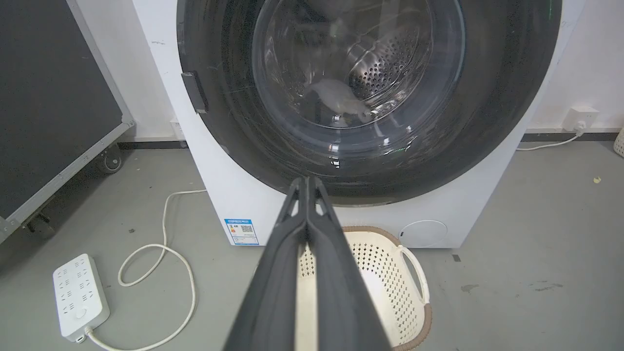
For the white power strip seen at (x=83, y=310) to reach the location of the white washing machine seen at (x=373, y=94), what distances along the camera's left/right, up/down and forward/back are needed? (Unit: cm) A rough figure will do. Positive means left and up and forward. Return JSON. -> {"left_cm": -66, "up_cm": 47, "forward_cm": -13}
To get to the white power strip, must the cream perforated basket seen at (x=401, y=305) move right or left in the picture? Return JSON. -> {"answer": "left"}
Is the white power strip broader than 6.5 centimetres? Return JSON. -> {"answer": true}
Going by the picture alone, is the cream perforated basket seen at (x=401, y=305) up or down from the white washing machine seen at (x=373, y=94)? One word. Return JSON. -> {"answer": "down"}
